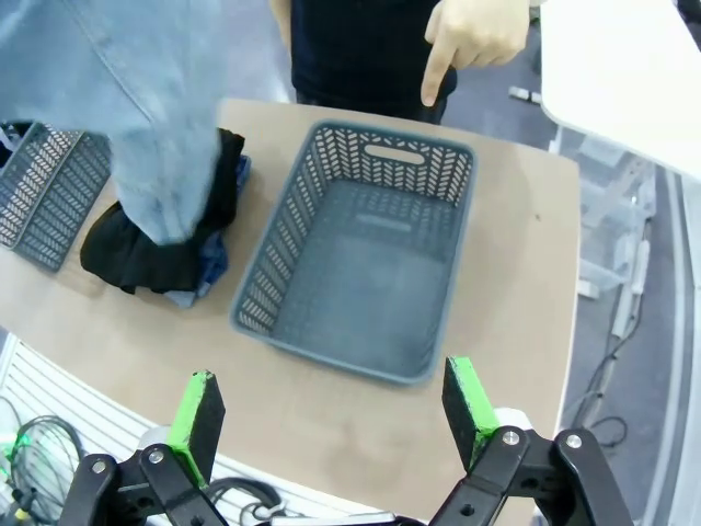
Which is nearer to us in this shot, the point at [348, 73] or the point at [475, 123]?
The point at [348, 73].
Tell which is farther away: the point at [285, 89] or the point at [38, 479].
The point at [285, 89].
Give me the depth of the point at [48, 279]. Give it in metres.
0.607 metres.
Give me the direct distance from the point at [285, 89] to the point at [48, 279]. Give it in metres.
1.692 metres.
Estimate how far the point at [348, 73] lies from the point at [475, 123] in the physical scene. Give it in metres.
1.264 metres.
Which is nearer to us in this shot, the point at [494, 356] or the point at [273, 26]?
The point at [494, 356].
How distant is the point at [494, 356] from the point at [38, 479], in metres?
0.940 metres.
